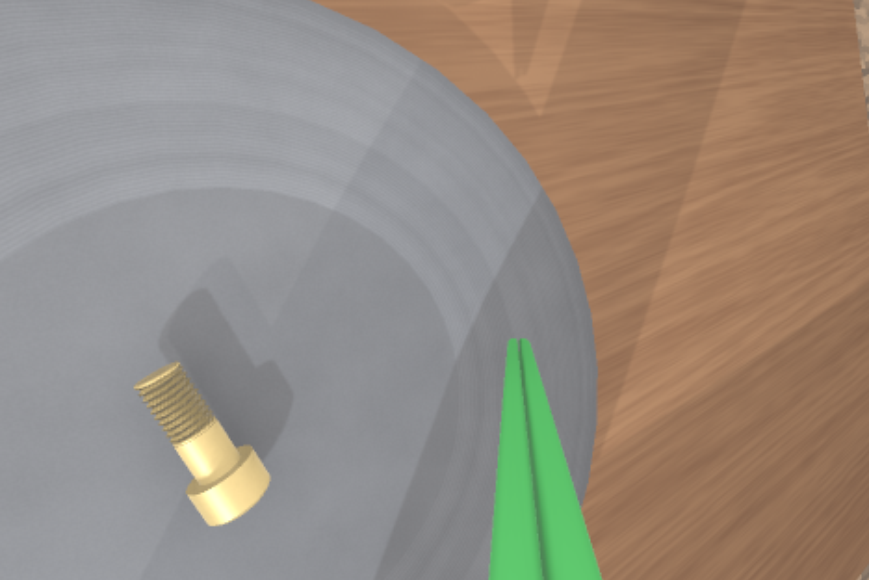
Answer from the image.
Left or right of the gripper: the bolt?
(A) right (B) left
B
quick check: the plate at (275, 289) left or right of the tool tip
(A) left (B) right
A
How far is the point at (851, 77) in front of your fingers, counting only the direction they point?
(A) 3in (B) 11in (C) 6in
B
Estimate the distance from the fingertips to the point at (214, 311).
4in
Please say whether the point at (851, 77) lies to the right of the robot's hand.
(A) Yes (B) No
A
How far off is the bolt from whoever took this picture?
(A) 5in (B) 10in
A
